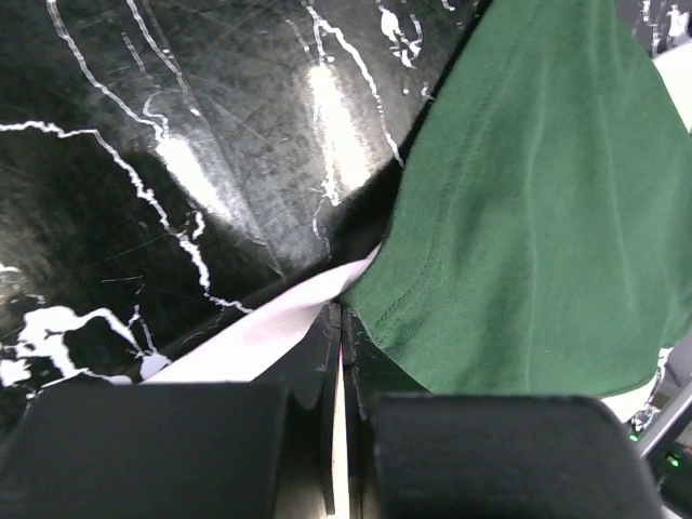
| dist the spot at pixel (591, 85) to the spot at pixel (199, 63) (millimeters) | 163 |
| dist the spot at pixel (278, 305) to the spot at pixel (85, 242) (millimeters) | 58 |
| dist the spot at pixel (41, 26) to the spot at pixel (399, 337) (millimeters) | 137 |
